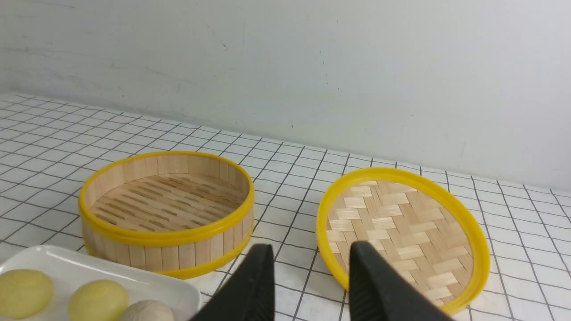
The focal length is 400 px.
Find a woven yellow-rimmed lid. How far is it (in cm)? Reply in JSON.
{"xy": [385, 207], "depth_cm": 57.3}
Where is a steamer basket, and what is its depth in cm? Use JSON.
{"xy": [167, 199], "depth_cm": 58.9}
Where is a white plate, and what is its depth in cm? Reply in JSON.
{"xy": [72, 268], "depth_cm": 47.3}
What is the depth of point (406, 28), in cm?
71.6
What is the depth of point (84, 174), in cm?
69.1
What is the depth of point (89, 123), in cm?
89.4
